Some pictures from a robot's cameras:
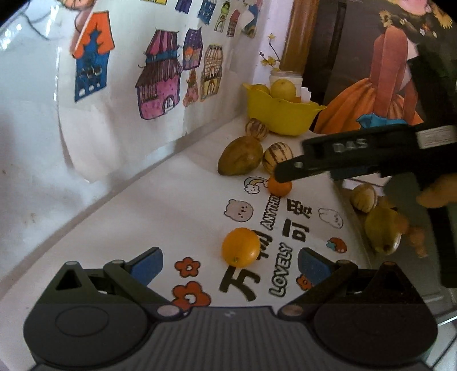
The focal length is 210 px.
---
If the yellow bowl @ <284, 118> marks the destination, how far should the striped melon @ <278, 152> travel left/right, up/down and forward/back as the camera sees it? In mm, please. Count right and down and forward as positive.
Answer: +54, -115, +146
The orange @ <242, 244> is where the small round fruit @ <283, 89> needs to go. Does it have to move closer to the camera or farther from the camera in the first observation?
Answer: closer
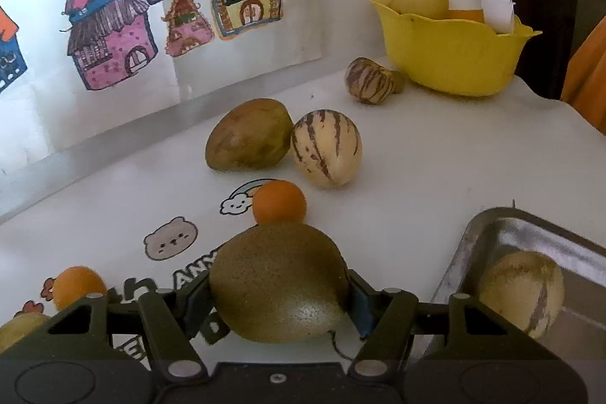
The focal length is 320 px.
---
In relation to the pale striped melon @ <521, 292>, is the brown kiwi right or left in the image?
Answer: left
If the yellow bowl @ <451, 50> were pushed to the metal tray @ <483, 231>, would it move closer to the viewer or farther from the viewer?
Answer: closer
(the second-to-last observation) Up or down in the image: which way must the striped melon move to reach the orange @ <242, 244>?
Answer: down
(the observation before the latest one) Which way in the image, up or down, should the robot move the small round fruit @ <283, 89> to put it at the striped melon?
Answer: down
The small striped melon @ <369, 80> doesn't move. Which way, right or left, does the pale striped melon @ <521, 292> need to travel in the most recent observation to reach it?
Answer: left
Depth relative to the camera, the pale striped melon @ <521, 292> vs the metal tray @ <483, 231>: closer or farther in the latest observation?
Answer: closer
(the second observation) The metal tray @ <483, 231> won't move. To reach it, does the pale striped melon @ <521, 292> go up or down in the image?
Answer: up
